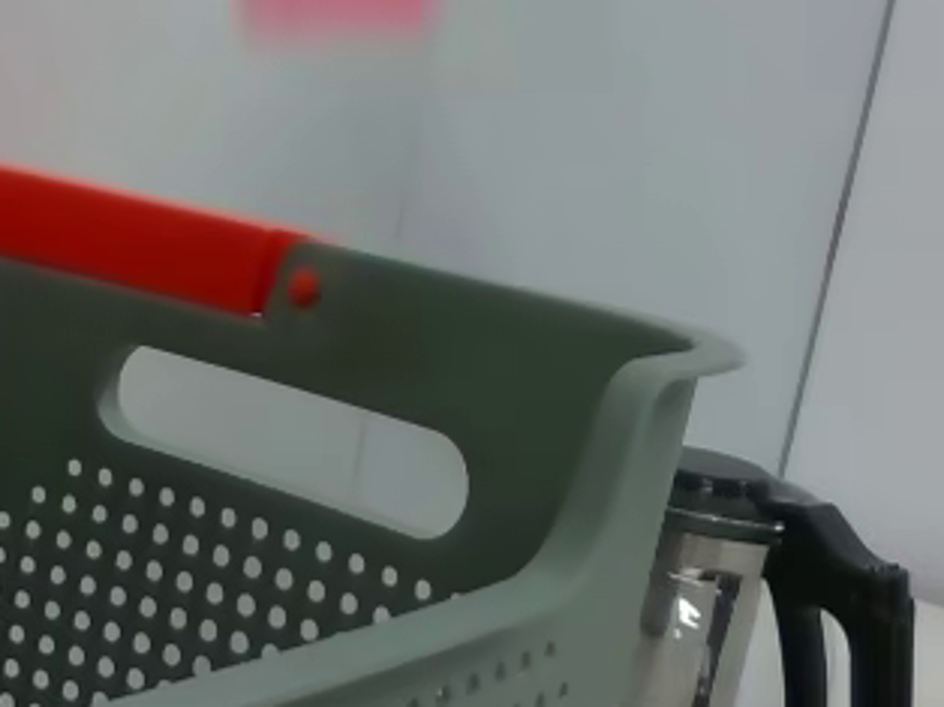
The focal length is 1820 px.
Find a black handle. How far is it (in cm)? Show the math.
Pixel: (819, 573)
Edge pixels: (786, 677), (912, 670)
Span in the image = √((912 − 786)² + (677 − 670)²) = 126 px
True span ≈ 4.1 cm
Depth = focal length × true span / span in the image = 1820 × 4.1 / 126 = 59.2 cm
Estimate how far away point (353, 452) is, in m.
0.717
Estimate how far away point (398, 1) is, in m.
0.654
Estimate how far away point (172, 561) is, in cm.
47.9
